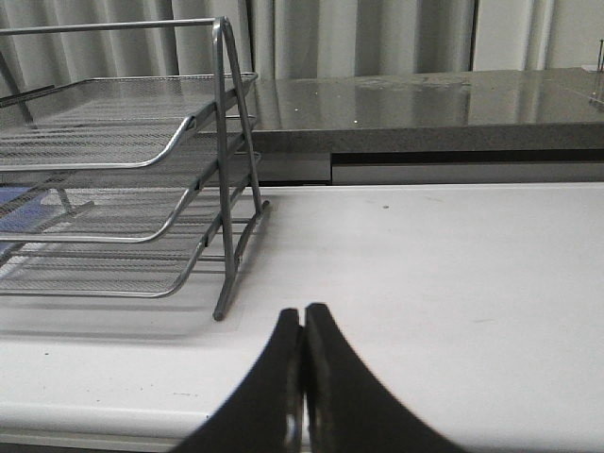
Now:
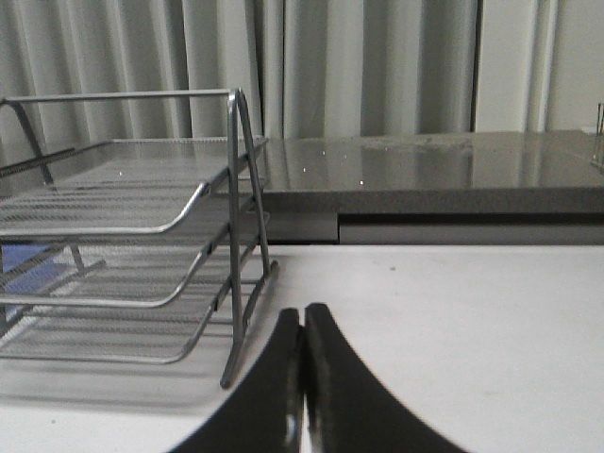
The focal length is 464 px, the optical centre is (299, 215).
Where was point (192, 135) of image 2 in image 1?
[178, 73]
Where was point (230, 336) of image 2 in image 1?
[222, 272]
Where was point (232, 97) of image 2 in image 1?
[217, 26]
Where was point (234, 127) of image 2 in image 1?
[220, 58]
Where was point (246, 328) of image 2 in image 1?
[238, 265]
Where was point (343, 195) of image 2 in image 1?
[336, 134]
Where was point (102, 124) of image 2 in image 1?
[83, 66]
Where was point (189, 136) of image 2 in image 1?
[175, 74]
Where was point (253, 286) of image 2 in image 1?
[245, 225]
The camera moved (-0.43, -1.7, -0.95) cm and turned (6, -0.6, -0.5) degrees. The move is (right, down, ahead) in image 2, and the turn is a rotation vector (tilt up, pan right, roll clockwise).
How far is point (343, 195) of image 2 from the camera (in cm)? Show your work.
Same point in image 1: (336, 134)
Lens distortion: small
Without the rotation = (336, 134) rotated by (-6, 0.6, 0.5) degrees = (341, 184)
Disparity in y = 184 − 195 = -11 px
Pixels from centre = 184 − 215 = -31 px
Depth = (focal length × move down − pixels from centre × move ahead) ÷ disparity = (464 × (-1.7) − (-31) × (-0.95)) ÷ (-11) = (-788.8 − 29.45) ÷ (-11) = -818.25 ÷ (-11) = 74.4 cm
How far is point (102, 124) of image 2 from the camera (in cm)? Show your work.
Same point in image 1: (83, 66)
Lens distortion: small
Without the rotation = (83, 66) rotated by (-6, 0.6, 0.5) degrees = (96, 117)
Disparity in y = 117 − 124 = -7 px, too small to triangulate
Estimated depth ≈ 138.3 cm
